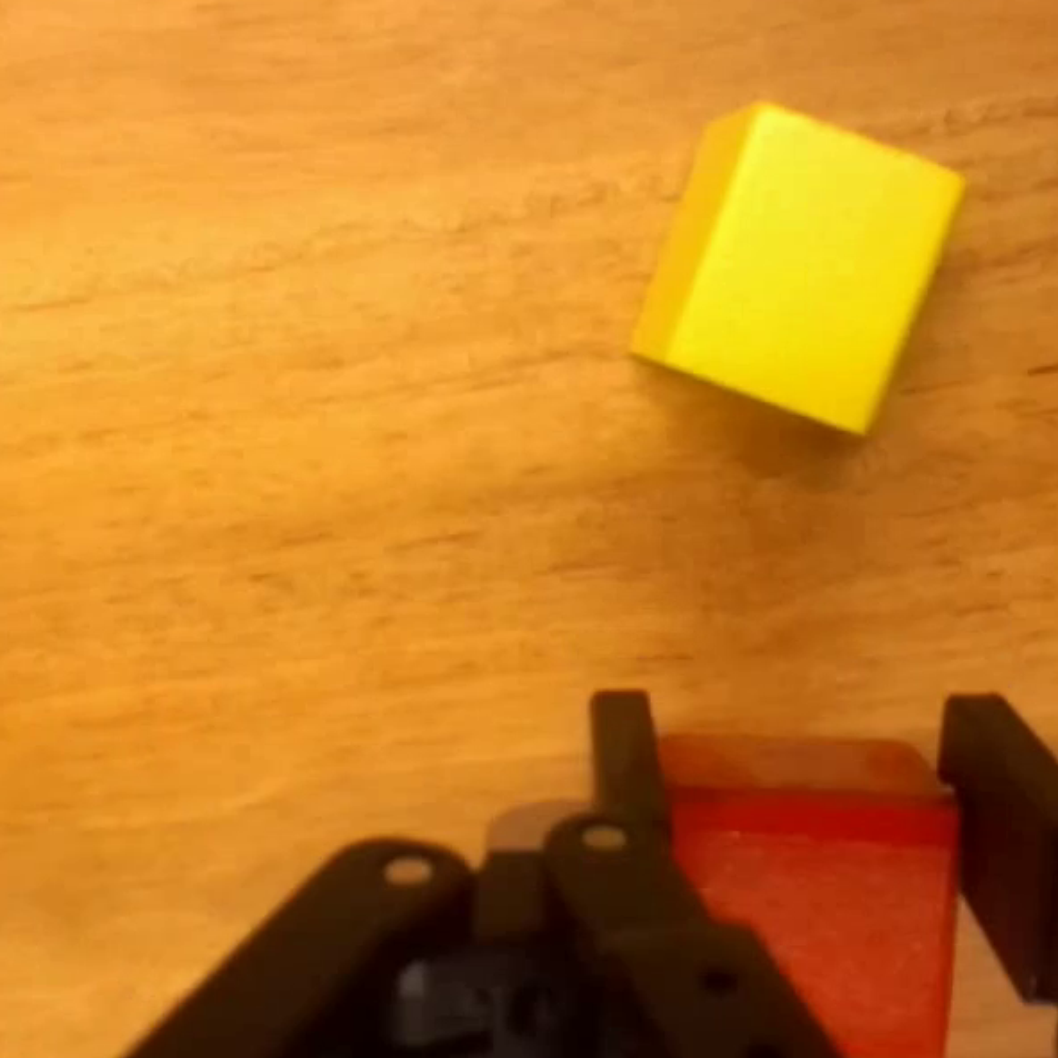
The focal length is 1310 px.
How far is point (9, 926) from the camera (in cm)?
22.1
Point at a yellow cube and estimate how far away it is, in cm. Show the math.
Position in the image: (815, 211)
Opposite edges: (749, 393), (844, 131)
Size in pixels = sqrt((844 - 749)^2 + (393 - 131)^2) = 279 px
Physical size: about 3.3 cm
Distance = focal length * physical size / size in pixels = 1310 * 3.3 / 279 = 15.5 cm
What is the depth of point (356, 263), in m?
0.195
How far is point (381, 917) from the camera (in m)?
0.111
